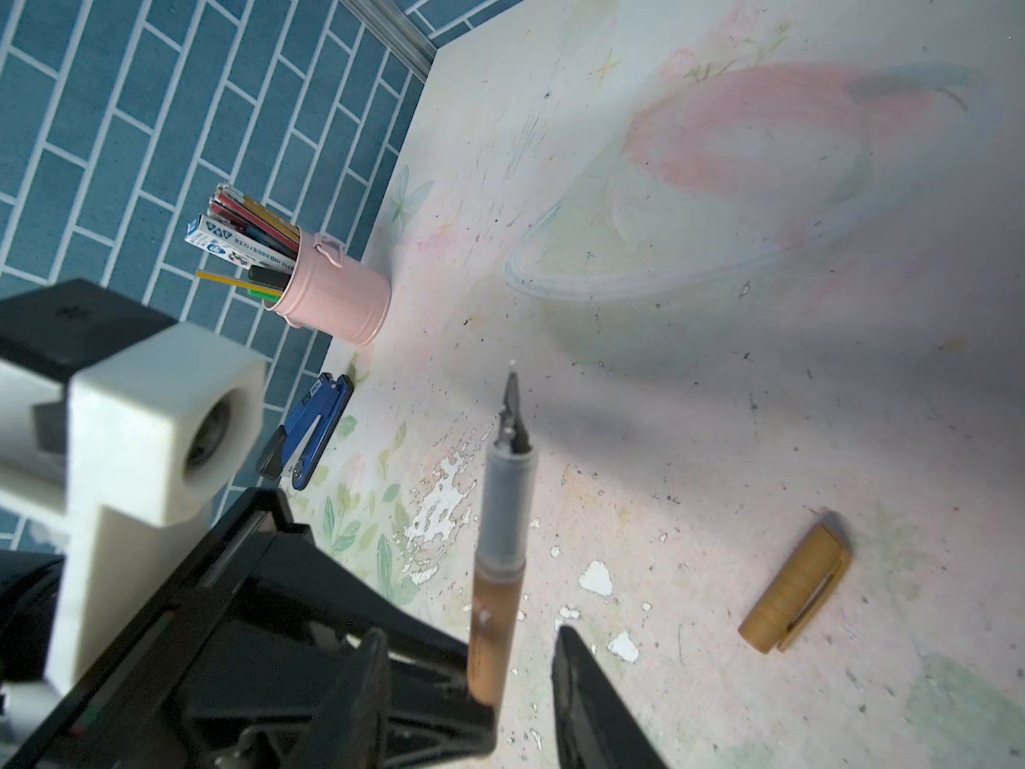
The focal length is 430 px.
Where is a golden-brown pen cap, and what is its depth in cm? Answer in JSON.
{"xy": [808, 578], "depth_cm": 18.4}
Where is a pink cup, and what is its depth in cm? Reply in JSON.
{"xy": [334, 297], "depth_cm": 47.6}
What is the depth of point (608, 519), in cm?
26.2
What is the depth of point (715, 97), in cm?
28.1
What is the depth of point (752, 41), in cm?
27.3
